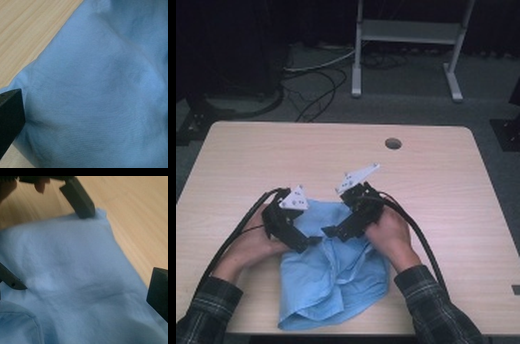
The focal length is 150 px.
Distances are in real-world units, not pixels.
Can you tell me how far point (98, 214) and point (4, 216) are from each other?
0.136 metres

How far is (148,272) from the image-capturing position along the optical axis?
0.588 feet

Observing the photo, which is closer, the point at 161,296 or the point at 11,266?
the point at 161,296

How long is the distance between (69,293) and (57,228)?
0.066 meters

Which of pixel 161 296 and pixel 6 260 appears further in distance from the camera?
pixel 6 260

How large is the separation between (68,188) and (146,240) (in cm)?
11.6

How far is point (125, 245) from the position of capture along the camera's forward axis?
19.4 cm

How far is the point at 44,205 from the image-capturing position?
0.715 feet

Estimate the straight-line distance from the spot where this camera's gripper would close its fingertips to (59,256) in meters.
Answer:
0.030

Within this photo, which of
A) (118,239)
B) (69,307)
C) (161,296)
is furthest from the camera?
(118,239)

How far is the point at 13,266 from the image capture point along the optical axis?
139mm

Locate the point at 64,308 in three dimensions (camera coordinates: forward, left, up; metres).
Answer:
(0.125, 0.016, -0.040)

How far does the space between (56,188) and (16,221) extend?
0.283 ft

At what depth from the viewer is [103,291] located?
5.01 inches

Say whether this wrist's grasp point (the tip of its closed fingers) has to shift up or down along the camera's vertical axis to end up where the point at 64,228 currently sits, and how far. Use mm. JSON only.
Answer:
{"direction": "up", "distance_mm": 38}

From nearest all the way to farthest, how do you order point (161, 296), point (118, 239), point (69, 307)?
point (161, 296), point (69, 307), point (118, 239)

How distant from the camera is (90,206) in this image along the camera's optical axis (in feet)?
0.505

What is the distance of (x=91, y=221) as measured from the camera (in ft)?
0.525

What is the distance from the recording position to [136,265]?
182mm

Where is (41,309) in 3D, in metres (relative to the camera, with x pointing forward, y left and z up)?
(0.124, 0.036, -0.042)

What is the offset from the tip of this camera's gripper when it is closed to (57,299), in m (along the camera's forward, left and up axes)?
(0.014, 0.011, -0.027)

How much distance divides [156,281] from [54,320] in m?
0.079

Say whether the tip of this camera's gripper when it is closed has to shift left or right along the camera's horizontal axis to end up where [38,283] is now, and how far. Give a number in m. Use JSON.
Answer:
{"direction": "left", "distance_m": 0.030}

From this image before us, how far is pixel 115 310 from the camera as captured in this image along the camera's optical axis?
0.389 ft

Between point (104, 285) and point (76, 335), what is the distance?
0.044 m

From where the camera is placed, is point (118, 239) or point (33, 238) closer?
point (33, 238)

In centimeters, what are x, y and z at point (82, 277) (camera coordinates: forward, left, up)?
(13.0, 0.2, -1.4)
